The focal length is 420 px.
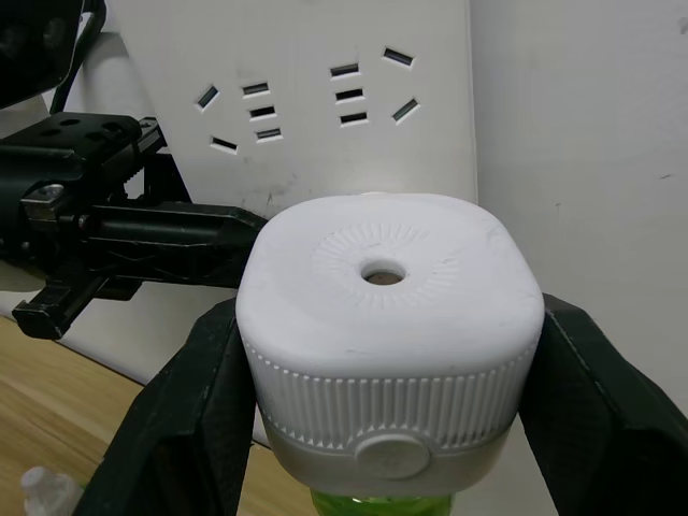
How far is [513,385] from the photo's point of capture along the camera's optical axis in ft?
0.23

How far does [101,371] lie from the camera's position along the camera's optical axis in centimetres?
39.1

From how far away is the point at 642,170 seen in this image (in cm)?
14.2

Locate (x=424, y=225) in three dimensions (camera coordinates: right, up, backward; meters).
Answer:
(0.018, 0.008, -0.094)

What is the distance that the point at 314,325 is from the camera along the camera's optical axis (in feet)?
0.23

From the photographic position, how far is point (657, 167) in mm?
139

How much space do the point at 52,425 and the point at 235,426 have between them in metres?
0.37

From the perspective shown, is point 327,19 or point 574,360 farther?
point 327,19

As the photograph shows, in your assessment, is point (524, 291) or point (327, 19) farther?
point (327, 19)

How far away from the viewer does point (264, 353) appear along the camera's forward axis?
0.224ft

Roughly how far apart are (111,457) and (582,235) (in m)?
0.17

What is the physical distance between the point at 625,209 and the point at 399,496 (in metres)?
0.13

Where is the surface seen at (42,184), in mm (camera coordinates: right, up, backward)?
(-86, 21, -116)

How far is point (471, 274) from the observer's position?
80mm

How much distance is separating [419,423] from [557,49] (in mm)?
128

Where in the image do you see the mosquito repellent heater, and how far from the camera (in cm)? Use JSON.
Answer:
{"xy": [387, 324], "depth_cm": 6.9}

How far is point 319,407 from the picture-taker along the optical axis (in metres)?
0.07

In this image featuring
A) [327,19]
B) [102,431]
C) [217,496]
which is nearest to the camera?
[217,496]
